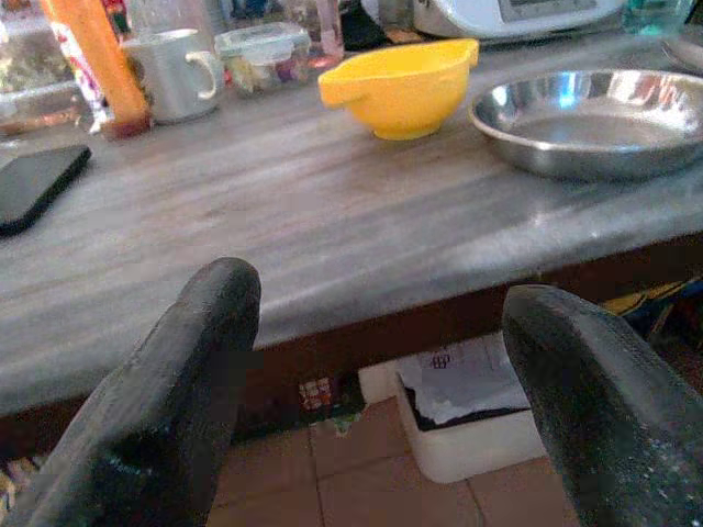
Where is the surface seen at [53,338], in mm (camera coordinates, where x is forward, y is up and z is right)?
(217, -38, -147)

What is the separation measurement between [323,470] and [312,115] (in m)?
0.749

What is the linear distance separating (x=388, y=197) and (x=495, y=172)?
7.4cm

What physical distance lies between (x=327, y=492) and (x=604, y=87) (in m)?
0.846

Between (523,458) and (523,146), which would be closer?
(523,146)

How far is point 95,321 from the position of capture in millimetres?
224

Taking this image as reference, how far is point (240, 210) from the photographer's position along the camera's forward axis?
30.3 cm

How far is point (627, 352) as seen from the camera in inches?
2.64

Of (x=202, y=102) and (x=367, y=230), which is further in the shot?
(x=202, y=102)

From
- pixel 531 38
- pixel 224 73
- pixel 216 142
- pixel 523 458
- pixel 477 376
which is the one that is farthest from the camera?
pixel 523 458

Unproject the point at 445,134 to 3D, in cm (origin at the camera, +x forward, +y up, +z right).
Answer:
(35.8, 10.2, 7.4)

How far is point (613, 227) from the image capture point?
230 millimetres

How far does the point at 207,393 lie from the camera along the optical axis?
70 millimetres

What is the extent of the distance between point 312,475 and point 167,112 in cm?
75.1

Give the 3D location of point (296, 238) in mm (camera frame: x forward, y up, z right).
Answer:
(261, 13, -34)

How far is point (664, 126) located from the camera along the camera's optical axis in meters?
0.301

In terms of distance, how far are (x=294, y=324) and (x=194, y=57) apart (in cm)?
38.4

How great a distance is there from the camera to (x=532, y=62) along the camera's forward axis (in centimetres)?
51.9

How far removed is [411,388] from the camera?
0.736 meters

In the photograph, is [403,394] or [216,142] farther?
[403,394]

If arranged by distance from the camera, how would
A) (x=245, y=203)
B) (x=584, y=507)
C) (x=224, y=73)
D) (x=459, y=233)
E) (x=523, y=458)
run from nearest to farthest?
(x=584, y=507), (x=459, y=233), (x=245, y=203), (x=224, y=73), (x=523, y=458)

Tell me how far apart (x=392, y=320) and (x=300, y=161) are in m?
0.186

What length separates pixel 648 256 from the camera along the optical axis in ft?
0.774
